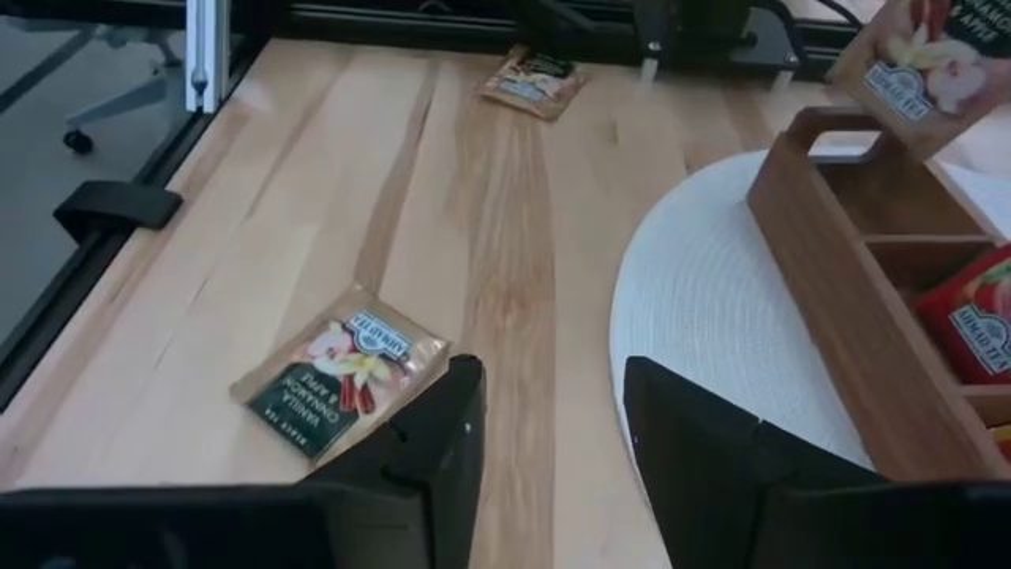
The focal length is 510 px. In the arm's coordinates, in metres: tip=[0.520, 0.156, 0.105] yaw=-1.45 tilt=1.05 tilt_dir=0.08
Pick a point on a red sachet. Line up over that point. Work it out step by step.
Red sachet: at (964, 308)
Spot straight below the gripper: (512, 522)
Gap right in the image ≈ 0.209 m
Gap up in the image ≈ 0.088 m
Image right, in the arm's axes = (cos(yaw), sin(yaw)) = (cos(-1.45), sin(-1.45)) = (0.121, -0.993)
Image up, in the arm's axes = (-sin(yaw), cos(yaw)) = (0.993, 0.121)
Move = gap right × image right + gap up × image up = 0.209 × (0.121, -0.993) + 0.088 × (0.993, 0.121) = (0.113, -0.197) m
New position = tip + move = (0.520, 0.156) + (0.113, -0.197) = (0.633, -0.041) m
Distance to move = √(0.113² + (-0.197)²) = 0.227 m
Lined up to begin with (within 0.02 m)? 0.227 ≥ 0.02, so no
